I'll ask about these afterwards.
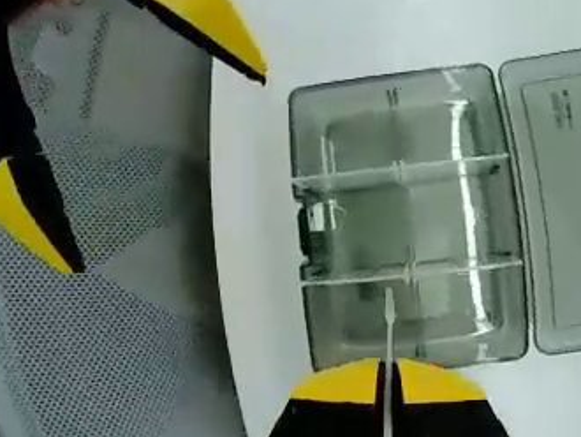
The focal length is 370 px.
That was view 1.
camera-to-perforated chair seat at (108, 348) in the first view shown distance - 23 centimetres
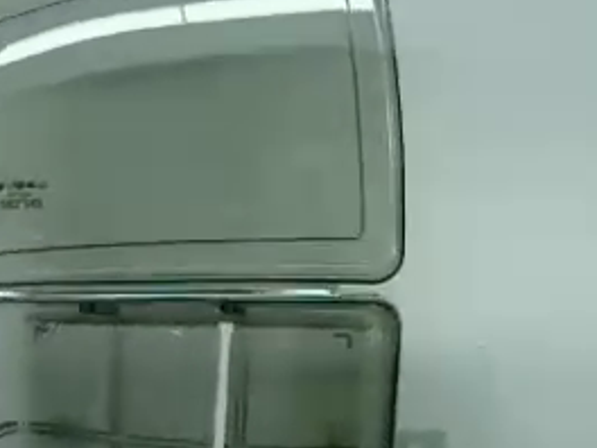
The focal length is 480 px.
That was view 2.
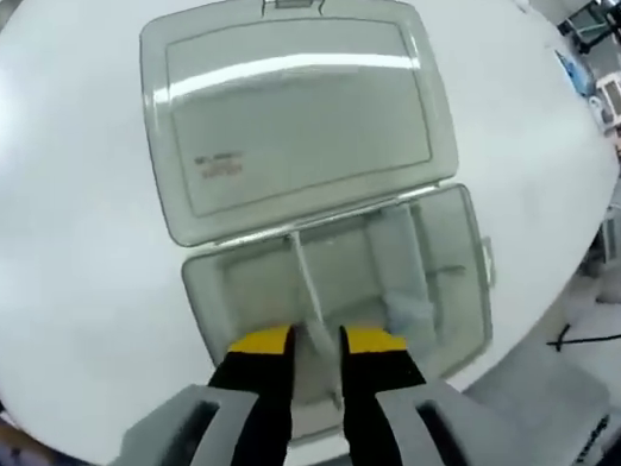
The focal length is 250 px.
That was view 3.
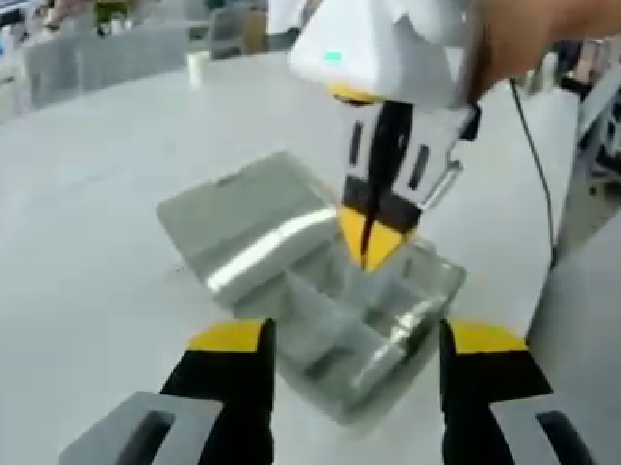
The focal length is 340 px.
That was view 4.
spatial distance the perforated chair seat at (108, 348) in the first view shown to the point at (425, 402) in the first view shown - 23 centimetres
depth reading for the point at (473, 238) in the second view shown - 19 centimetres
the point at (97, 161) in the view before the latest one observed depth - 13 centimetres
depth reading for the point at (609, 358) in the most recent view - 17 centimetres
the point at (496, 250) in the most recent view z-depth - 36 centimetres
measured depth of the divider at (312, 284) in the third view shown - 15 centimetres
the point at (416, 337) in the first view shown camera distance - 22 centimetres
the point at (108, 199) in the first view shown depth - 25 centimetres
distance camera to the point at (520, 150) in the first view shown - 17 centimetres
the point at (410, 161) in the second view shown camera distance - 19 centimetres
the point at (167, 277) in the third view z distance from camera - 14 centimetres
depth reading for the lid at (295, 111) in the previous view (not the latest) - 11 centimetres
